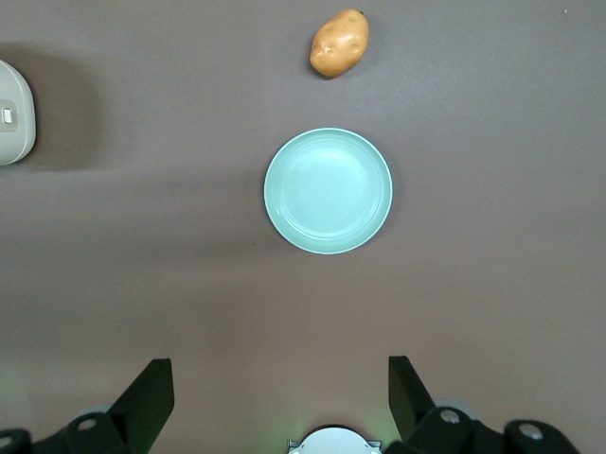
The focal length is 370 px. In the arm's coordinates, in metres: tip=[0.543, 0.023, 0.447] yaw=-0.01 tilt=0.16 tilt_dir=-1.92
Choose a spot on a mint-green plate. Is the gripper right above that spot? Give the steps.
Mint-green plate: pixel (328, 192)
Spot straight below the gripper: (316, 185)
Offset right in the image: about 0.018 m
Offset up in the image: about -0.012 m
Image right, in the arm's axes = (cos(yaw), sin(yaw)) = (cos(-0.01), sin(-0.01)) = (1.000, -0.010)
Image up, in the arm's axes = (-sin(yaw), cos(yaw)) = (0.010, 1.000)
Move = offset right * image right + offset up * image up = 0.018 * (1.000, -0.010) + (-0.012) * (0.010, 1.000) = (0.018, -0.012) m
Target = tip + move = (0.543, 0.023) + (0.018, -0.012) = (0.561, 0.011) m
Length of the move = sqrt(0.018^2 + (-0.012)^2) = 0.022 m
Lined up (within 0.02 m)? 0.022 >= 0.02, so no
